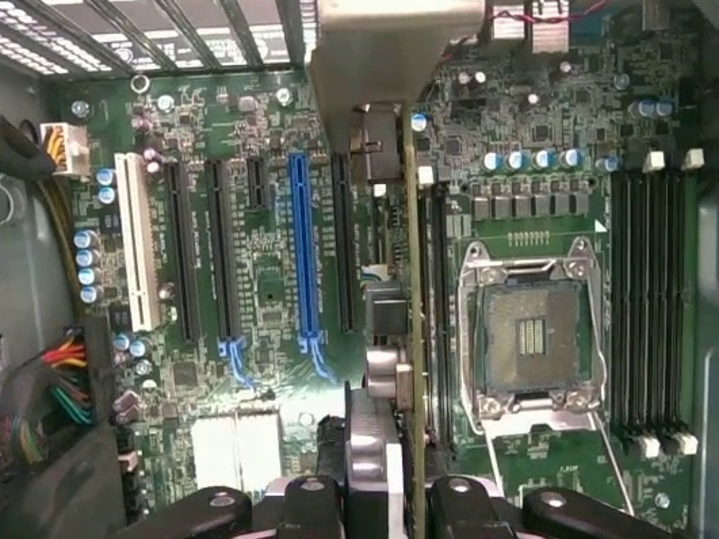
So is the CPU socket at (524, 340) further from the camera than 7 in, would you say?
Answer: yes
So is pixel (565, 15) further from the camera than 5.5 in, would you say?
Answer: yes
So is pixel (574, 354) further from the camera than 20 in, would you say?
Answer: no
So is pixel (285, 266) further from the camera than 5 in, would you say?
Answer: yes
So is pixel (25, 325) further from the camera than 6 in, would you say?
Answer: yes
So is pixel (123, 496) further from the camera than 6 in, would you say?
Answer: yes
